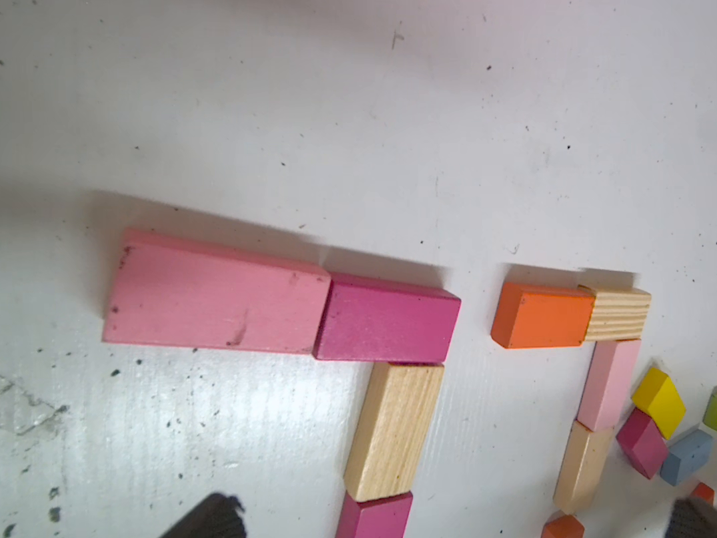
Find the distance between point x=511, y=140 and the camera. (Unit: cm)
about 19.6 cm
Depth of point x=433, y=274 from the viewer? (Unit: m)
about 0.198 m
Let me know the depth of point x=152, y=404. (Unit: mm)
about 168 mm
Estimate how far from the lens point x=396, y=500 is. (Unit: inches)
about 8.1 in
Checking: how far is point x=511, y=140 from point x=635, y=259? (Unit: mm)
about 136 mm
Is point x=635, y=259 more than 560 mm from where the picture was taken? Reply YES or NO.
NO
